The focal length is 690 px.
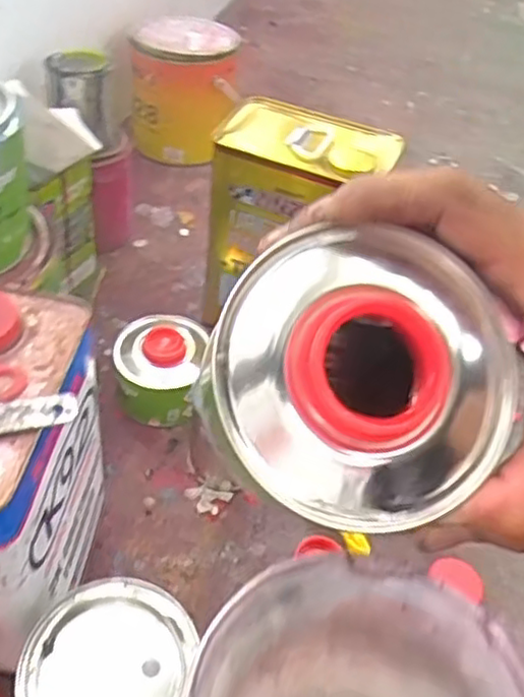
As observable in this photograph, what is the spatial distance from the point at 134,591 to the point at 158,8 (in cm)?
114.4

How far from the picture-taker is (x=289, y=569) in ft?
0.768

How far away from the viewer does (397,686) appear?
0.921ft

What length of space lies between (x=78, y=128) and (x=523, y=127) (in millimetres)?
795

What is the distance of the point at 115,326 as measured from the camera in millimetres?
802

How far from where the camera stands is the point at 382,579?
0.237m

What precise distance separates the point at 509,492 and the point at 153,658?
305 millimetres

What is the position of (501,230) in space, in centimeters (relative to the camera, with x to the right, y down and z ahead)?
(7.8, -3.9, 22.6)

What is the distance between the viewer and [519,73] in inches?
53.02

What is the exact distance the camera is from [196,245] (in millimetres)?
924

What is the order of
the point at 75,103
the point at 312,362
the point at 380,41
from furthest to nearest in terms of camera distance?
the point at 380,41
the point at 75,103
the point at 312,362

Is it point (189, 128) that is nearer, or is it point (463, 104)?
point (189, 128)

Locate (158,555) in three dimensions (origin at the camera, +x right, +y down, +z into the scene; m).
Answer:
(-0.091, 0.181, 0.621)

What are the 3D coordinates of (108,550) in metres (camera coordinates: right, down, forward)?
(-0.136, 0.177, 0.622)

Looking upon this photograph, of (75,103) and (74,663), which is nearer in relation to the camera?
(74,663)

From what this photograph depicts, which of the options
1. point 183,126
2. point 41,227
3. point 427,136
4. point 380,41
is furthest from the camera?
point 380,41

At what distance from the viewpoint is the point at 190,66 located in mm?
928

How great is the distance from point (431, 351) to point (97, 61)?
2.279 ft

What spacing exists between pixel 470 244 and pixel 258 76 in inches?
47.01

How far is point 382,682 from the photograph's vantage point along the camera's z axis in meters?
0.282

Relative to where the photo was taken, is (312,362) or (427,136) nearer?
(312,362)

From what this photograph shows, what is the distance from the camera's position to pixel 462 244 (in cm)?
23.0

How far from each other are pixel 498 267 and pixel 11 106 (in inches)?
17.20
